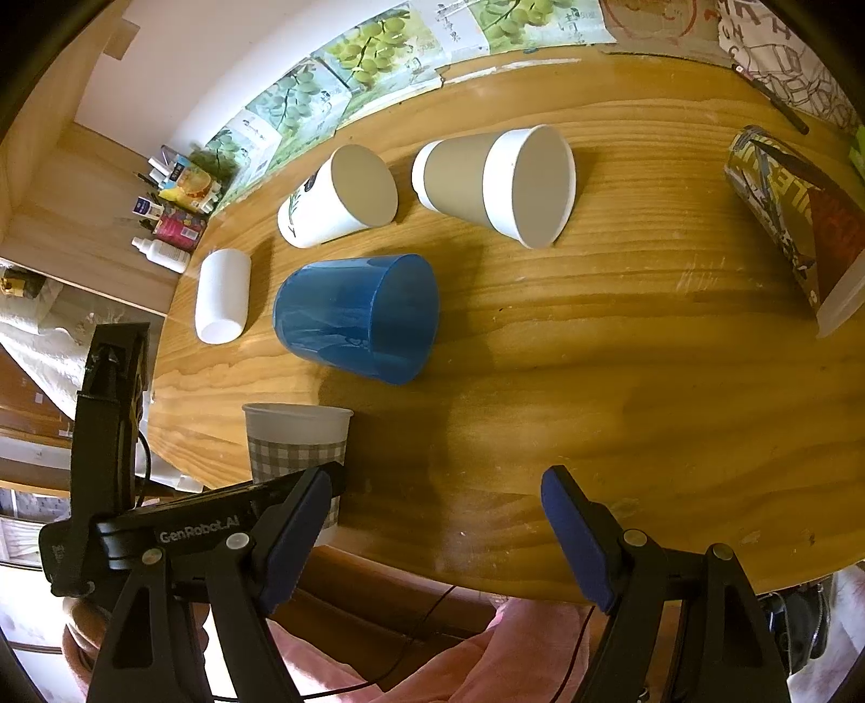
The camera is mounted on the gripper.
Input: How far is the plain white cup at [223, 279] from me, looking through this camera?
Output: ~27.9 centimeters.
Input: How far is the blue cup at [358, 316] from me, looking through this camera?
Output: ~15.6 centimeters.
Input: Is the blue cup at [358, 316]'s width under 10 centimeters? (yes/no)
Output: Yes.
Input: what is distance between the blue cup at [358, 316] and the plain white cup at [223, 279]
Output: ~23.0 centimeters.
